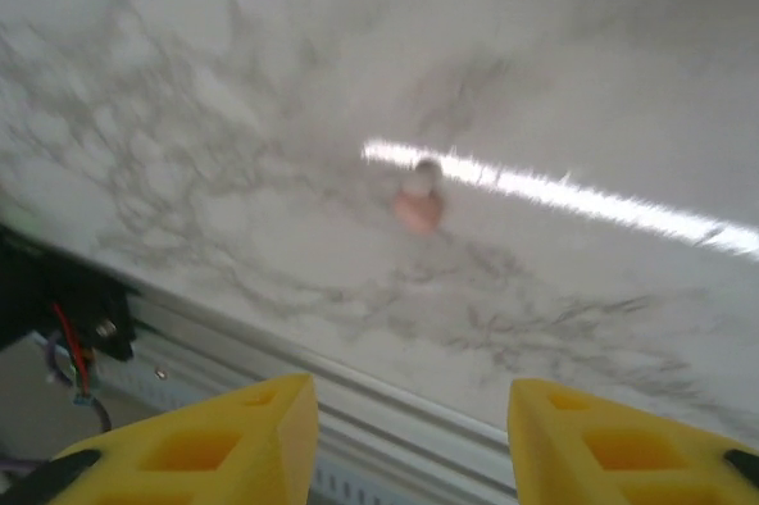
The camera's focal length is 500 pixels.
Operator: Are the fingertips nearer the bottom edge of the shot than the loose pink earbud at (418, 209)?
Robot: Yes.
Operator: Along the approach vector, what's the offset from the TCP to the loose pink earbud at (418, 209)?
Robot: The loose pink earbud at (418, 209): 109 millimeters.
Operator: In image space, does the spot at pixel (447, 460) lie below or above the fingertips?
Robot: In the picture, the spot at pixel (447, 460) is below the fingertips.
